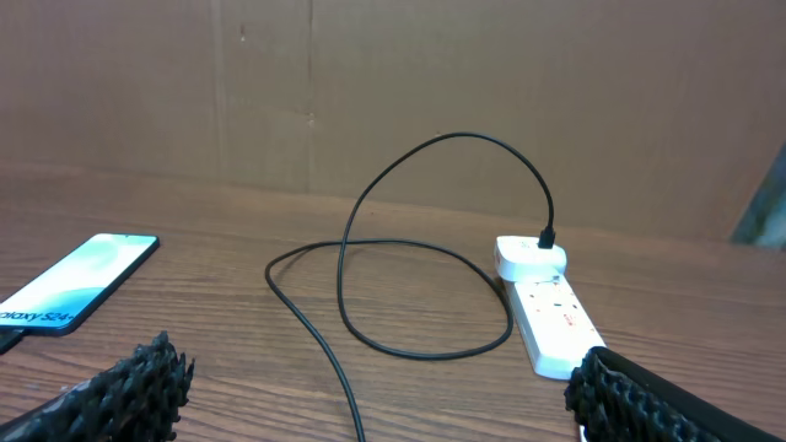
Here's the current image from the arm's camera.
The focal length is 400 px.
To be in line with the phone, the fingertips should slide 0.303 m to the left.
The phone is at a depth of 0.351 m.
